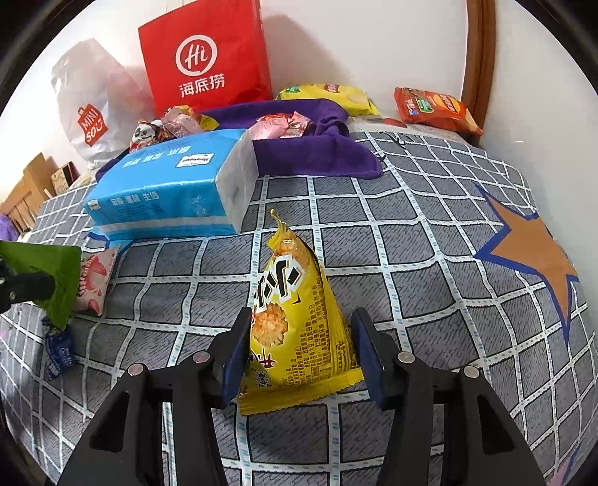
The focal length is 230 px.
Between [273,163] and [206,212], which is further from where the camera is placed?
[273,163]

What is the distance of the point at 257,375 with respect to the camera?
0.085 m

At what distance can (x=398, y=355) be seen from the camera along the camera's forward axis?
72 millimetres

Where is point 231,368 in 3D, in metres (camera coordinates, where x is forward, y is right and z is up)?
(0.071, -0.025, -0.040)

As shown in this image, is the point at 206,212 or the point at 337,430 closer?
the point at 337,430

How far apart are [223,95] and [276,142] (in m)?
0.249

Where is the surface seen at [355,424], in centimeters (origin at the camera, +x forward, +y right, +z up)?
(8.3, 2.4, -7.8)

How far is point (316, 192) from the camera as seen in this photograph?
0.198 meters

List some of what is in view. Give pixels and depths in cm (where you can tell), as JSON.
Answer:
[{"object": "yellow snack packet", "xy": [295, 317], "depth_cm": 8.1}, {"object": "green packet", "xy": [56, 280]}]

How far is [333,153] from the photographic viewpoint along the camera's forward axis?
0.201 meters

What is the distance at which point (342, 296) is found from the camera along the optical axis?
0.132 metres

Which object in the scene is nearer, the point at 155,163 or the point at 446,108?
the point at 155,163

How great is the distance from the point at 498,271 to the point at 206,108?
483 mm

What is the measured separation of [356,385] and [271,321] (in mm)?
53

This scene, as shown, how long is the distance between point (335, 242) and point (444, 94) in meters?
0.502

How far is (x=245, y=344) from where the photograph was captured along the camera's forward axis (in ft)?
0.282

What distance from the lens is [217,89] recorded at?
31.1 centimetres

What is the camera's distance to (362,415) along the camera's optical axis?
85 millimetres
